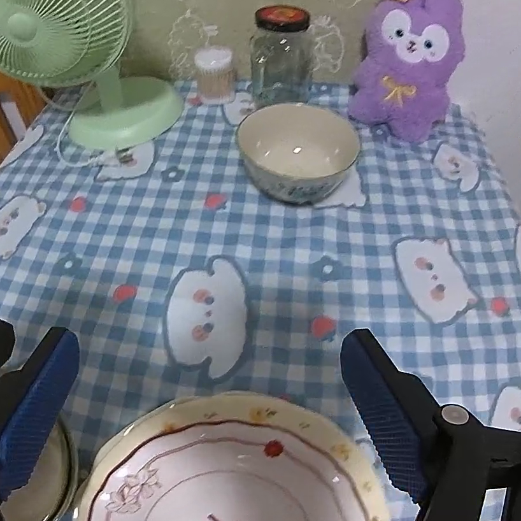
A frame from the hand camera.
Q1. A horizontal scan of the image sees the green fan before the purple plush toy. At which edge, right or left, does the scan finish?
1) left
2) right
A1. 2)

Q2. Imagine showing someone this image flipped left-to-right; which object would they see farther right, the purple plush toy or the green fan?
1) the green fan
2) the purple plush toy
A2. 1)

